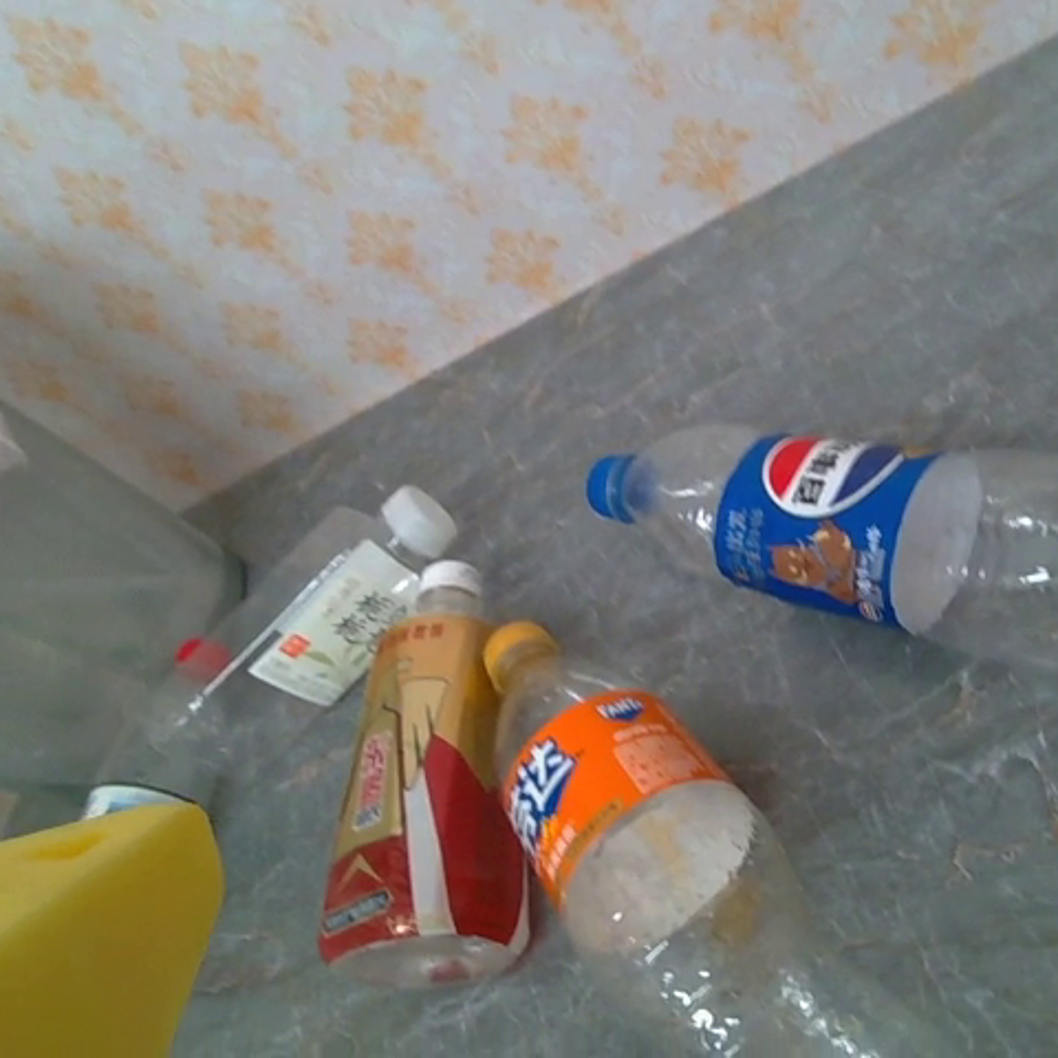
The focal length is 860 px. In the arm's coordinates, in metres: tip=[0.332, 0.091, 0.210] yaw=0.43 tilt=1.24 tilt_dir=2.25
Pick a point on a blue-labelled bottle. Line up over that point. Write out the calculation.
Blue-labelled bottle: at (1008, 556)
Going straight down, the gripper lands: right of the picture
Offset right in the picture ≈ 0.028 m, after correcting for the viewing angle (in raw pixels, the point is left of the landing spot)
Offset up in the picture ≈ 0.119 m
Picture right, in the arm's axes = (cos(yaw), sin(yaw)) = (cos(0.43), sin(0.43)) = (0.909, 0.417)
Picture up, in the arm's axes = (-sin(yaw), cos(yaw)) = (-0.417, 0.909)
Move = offset right * picture right + offset up * picture up = 0.028 * (0.909, 0.417) + 0.119 * (-0.417, 0.909) = (-0.024, 0.120) m
Goal = tip + move = (0.332, 0.091) + (-0.024, 0.120) = (0.308, 0.211) m
Length of the move = sqrt((-0.024)^2 + 0.120^2) = 0.122 m
Lined up to begin with (within 0.02 m)? 0.122 >= 0.02, so no
